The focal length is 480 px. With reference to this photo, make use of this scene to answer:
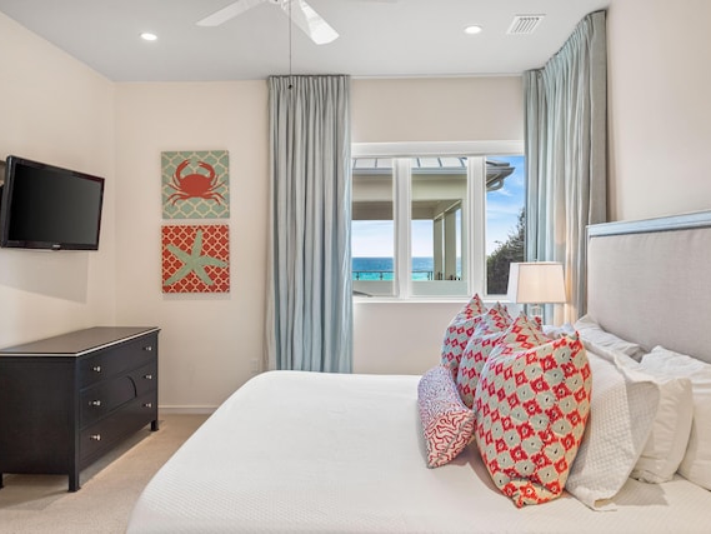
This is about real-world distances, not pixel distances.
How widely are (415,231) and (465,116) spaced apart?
1032mm

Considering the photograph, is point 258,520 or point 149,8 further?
point 149,8

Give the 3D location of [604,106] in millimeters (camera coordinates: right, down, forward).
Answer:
(1488, -956, 2838)

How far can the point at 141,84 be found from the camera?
4066 mm

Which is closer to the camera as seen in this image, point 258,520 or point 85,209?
point 258,520

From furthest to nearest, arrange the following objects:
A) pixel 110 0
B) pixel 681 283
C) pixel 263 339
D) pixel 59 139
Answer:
pixel 263 339 > pixel 59 139 > pixel 110 0 > pixel 681 283

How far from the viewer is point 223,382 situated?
406cm

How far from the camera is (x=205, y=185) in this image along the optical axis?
159 inches

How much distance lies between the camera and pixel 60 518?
2.45m

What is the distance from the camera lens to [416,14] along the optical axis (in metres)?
2.91

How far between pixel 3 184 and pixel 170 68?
4.96 ft

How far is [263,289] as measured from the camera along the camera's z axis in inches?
158

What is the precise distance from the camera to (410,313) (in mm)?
4001

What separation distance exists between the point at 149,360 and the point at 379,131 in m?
2.53

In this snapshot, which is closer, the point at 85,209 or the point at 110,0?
the point at 110,0

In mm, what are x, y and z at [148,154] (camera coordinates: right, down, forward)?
(-1741, -946, 4088)

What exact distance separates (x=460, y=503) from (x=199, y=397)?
3226 mm

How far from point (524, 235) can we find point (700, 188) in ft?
6.72

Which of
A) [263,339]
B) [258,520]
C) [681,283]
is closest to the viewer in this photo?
[258,520]

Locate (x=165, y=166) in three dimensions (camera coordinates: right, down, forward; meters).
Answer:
(-1.58, -0.83, 4.06)

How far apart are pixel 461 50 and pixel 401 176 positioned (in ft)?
3.69

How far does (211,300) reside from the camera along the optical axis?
4063 millimetres

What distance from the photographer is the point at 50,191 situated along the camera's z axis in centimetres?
313
